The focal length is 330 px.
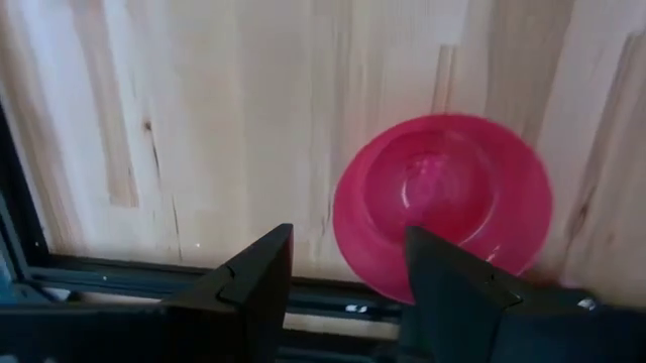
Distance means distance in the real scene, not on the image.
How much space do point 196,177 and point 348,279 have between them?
0.147 m

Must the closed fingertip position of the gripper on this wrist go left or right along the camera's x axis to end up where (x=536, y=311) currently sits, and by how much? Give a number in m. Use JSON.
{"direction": "right", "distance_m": 0.025}

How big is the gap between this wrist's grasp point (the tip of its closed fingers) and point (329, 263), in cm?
16.5

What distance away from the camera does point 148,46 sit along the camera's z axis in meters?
0.220

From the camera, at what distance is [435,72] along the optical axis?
208 mm

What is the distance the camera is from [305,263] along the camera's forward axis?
271 mm

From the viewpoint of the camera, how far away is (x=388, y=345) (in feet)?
0.925

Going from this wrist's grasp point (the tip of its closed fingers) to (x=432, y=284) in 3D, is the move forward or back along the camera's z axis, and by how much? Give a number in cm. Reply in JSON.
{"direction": "back", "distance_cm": 2.6}

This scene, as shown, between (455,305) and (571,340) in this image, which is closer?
(571,340)

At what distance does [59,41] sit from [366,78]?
214mm

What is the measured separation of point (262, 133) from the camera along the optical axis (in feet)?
0.769

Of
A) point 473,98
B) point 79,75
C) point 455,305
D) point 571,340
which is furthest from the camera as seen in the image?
point 79,75

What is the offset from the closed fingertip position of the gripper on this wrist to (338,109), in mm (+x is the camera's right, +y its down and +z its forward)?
(-1, -70, 113)

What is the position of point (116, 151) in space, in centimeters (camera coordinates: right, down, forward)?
(-16.1, -2.5, 25.1)

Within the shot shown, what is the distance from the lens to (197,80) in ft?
0.739

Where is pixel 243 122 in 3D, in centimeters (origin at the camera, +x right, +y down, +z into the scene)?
(-5.8, -4.4, 23.3)

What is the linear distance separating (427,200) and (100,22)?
25.4 centimetres

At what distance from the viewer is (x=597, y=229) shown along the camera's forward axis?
9.21 inches

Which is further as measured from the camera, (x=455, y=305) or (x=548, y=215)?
(x=548, y=215)

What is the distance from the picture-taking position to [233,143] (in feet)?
0.786

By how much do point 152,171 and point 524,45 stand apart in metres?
0.273

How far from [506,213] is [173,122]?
0.248 m

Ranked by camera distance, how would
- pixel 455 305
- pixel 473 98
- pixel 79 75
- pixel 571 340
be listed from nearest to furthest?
pixel 571 340, pixel 455 305, pixel 473 98, pixel 79 75

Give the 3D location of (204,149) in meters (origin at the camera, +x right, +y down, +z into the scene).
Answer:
(-0.090, -0.026, 0.244)

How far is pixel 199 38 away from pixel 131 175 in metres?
0.122

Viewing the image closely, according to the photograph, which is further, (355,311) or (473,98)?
(355,311)

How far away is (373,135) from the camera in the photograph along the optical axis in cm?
22.7
